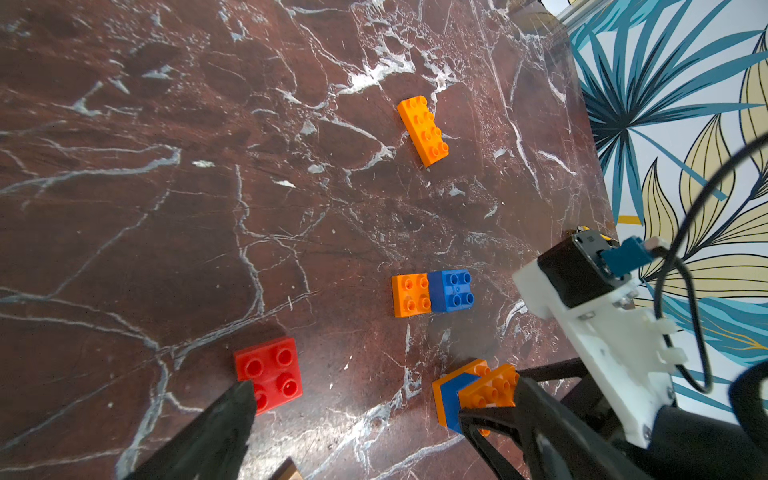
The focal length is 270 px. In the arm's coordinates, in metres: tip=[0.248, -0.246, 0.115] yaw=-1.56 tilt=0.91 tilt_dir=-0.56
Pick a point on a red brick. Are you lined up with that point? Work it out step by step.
Red brick: at (271, 373)
Going straight down, the gripper lands at: (294, 356)
Offset right in the picture ≈ -0.019 m
Offset up in the picture ≈ -0.005 m
Picture right, in the arm's axes = (cos(yaw), sin(yaw)) = (cos(-1.56), sin(-1.56)) = (0.011, -1.000)
Picture up, in the arm's axes = (-sin(yaw), cos(yaw)) = (1.000, 0.011)
Move = offset right × picture right + offset up × picture up = -0.019 × (0.011, -1.000) + (-0.005) × (1.000, 0.011) = (-0.005, 0.019) m
Goal = tip + move = (0.248, -0.246) + (-0.005, 0.019) = (0.243, -0.227) m
Length of the move = √((-0.005)² + 0.019²) = 0.01965 m
Lined up (within 0.02 m)? 0.01965 < 0.02, so yes
